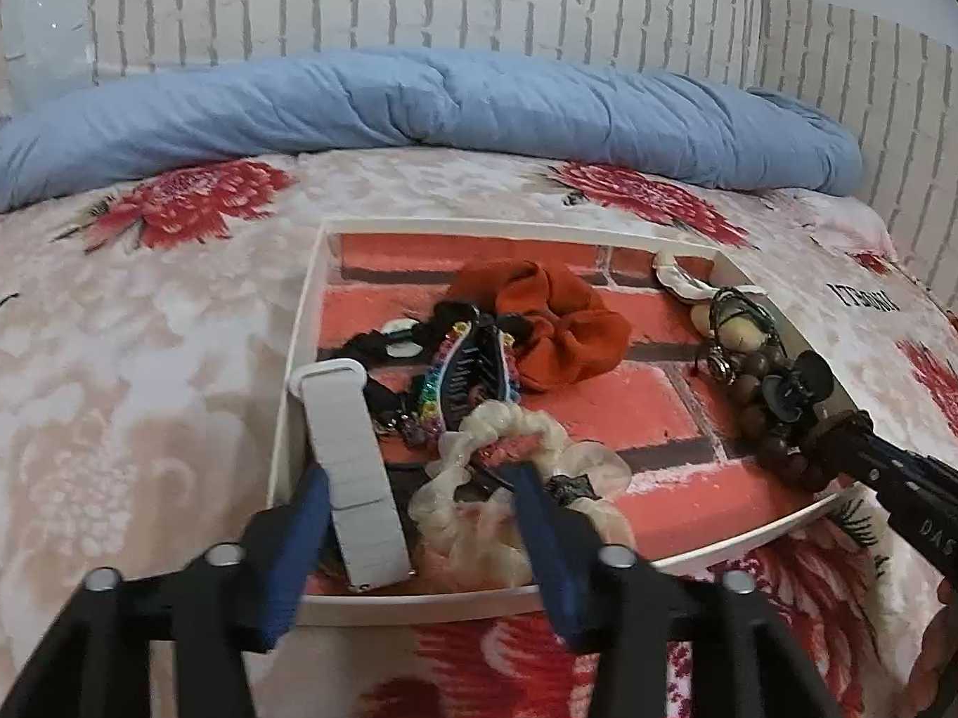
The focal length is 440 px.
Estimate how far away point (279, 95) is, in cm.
48.2
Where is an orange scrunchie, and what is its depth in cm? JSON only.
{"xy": [578, 341], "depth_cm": 19.8}
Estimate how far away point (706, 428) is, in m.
0.20
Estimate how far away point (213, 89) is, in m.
0.47
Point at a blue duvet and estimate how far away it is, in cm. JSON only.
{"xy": [710, 135], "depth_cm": 54.7}
